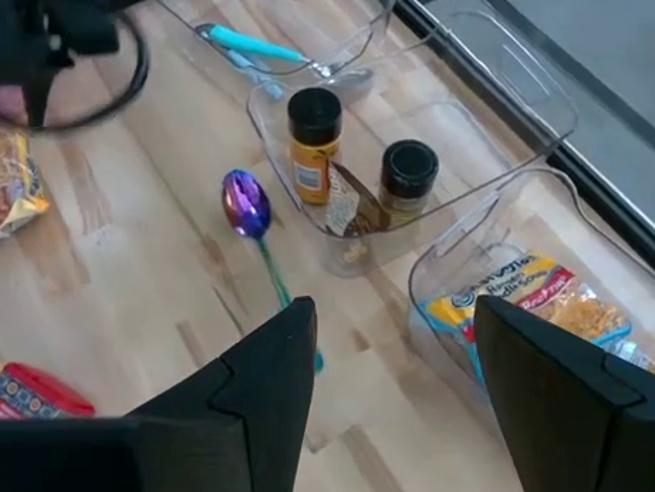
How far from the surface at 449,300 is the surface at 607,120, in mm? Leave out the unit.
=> 1652
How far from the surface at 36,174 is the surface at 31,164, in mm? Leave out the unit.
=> 14
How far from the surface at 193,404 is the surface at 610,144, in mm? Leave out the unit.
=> 1883
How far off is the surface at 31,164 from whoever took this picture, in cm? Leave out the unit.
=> 47.1
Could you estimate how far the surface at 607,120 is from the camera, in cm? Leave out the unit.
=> 163.6
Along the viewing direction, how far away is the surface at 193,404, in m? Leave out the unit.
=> 0.062
